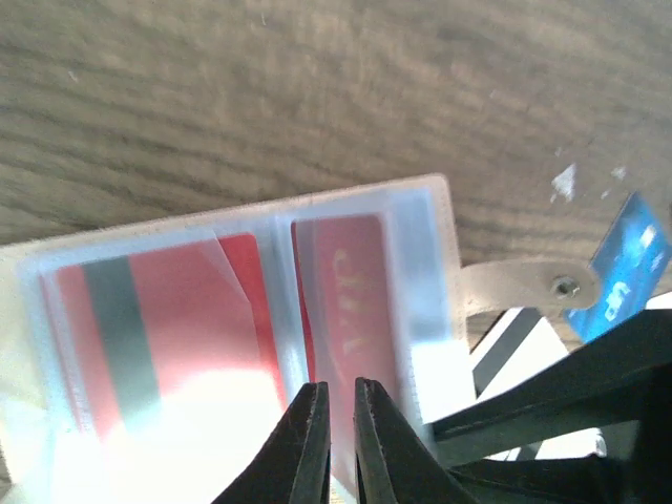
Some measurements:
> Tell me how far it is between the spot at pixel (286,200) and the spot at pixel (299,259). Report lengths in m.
0.021m
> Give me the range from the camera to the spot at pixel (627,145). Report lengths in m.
0.218m
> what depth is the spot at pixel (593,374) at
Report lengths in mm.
96mm
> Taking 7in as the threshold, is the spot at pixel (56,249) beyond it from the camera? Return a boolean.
false
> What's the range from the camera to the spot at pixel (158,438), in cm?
12.2cm
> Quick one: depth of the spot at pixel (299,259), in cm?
14.3cm
